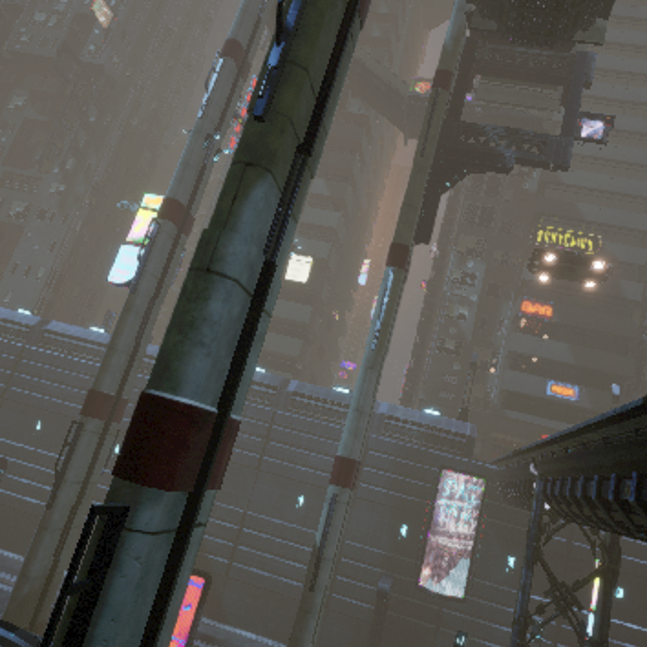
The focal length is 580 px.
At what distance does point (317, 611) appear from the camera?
21704 millimetres

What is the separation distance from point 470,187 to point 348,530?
30935 millimetres

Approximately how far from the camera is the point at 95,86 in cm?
6103

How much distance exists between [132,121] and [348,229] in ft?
93.6

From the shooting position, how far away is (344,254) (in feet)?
188

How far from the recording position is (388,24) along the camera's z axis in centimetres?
5826

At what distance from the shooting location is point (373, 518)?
34.2m

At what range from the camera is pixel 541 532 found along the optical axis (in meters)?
20.1

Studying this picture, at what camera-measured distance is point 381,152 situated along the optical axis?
64.2 m

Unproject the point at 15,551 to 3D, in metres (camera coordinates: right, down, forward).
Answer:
(-18.37, 13.54, 37.46)

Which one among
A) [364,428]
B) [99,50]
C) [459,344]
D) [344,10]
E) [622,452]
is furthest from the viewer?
[99,50]

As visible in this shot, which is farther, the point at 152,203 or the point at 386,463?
the point at 386,463

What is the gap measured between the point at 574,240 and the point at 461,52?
22.5 m

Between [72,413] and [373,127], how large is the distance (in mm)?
37902

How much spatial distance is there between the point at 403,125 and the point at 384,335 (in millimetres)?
31836

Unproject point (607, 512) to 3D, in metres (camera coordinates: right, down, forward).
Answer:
(6.31, 4.14, 12.82)

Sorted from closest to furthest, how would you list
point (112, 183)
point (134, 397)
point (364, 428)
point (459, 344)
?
point (364, 428) → point (134, 397) → point (459, 344) → point (112, 183)

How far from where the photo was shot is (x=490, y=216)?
161 ft

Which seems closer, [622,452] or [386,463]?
[622,452]

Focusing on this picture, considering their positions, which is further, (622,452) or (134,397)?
(134,397)

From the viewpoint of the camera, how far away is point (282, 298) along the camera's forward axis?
5242 cm

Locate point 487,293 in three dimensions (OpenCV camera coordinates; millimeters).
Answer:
(14084, -2677, 49053)

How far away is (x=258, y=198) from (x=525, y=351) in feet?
129
